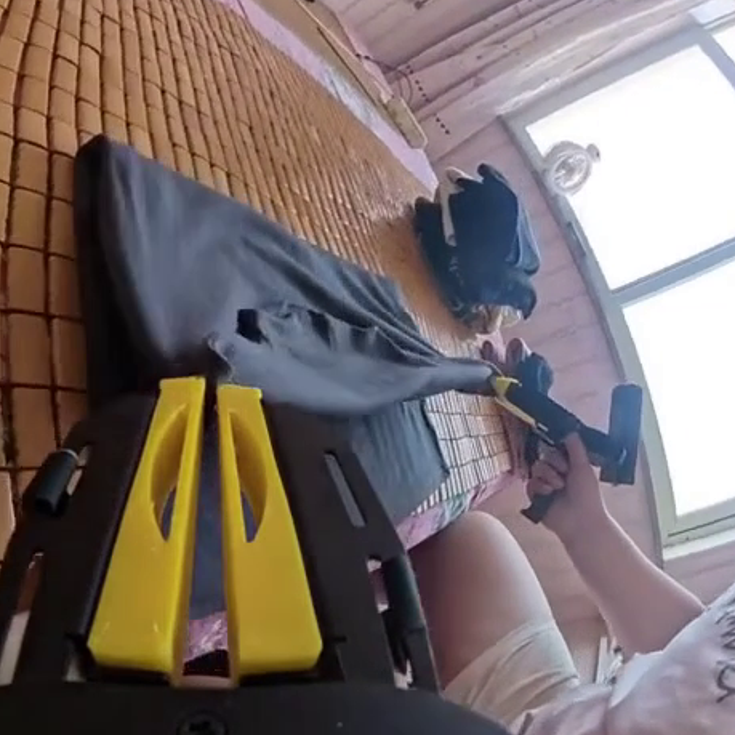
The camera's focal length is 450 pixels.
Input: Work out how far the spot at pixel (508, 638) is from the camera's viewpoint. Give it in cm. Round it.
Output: About 51 centimetres
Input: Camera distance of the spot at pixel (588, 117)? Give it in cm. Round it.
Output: About 214 centimetres
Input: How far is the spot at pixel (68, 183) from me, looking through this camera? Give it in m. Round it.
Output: About 0.24 metres
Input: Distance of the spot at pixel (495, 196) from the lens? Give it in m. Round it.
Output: About 0.92 metres
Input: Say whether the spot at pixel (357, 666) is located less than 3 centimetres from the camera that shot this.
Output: Nope
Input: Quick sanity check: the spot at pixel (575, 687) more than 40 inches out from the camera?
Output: Nope
